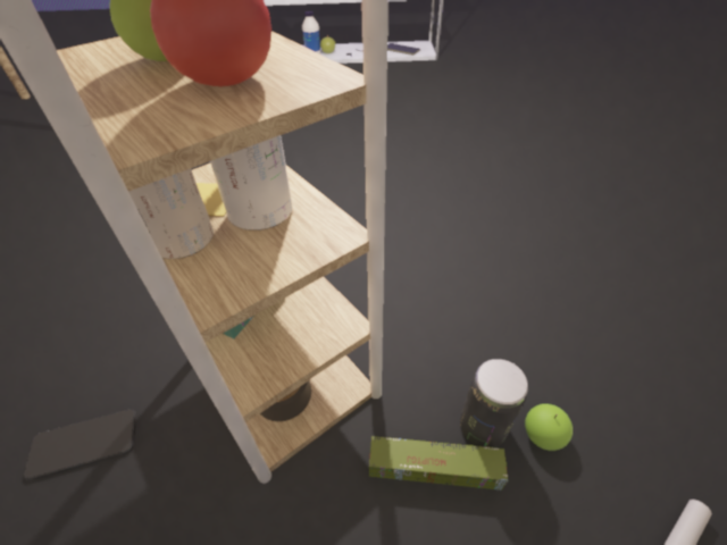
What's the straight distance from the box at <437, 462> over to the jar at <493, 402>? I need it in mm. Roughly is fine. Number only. 122
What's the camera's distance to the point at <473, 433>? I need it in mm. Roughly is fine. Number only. 613
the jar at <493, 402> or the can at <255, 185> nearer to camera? can
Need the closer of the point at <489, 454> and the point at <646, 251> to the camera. point at <489, 454>
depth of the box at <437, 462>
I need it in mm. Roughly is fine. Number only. 580
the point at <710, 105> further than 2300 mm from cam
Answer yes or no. no
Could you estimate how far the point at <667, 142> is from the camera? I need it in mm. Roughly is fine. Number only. 1229
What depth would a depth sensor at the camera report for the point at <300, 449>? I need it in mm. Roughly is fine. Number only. 635
